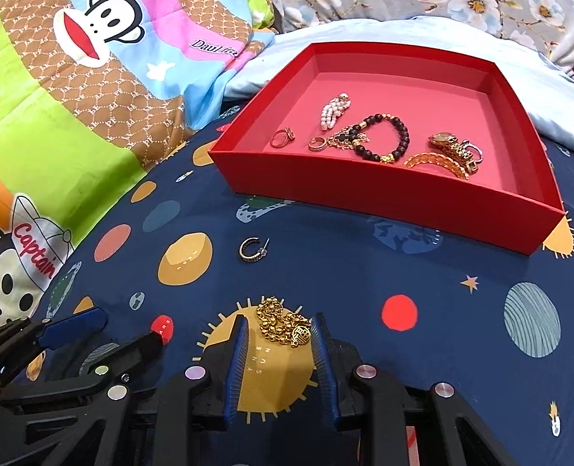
> Does the camera see point (x=468, y=98) at a greater distance than point (x=414, y=307)? Reply YES or NO.
YES
> What depth does the camera see point (x=402, y=177) at? Answer in a sentence.
I'd say 13.0 cm.
> Give the depth of point (x=256, y=131) relative to the camera. Tell me briefly.
Maybe 23.0 cm.
> Please estimate how far point (x=427, y=83) lies from point (x=123, y=62). Tell me briefly.
Around 47.8 cm.
> Camera distance of point (x=427, y=83)? Tell me briefly.
25.3 cm or so.
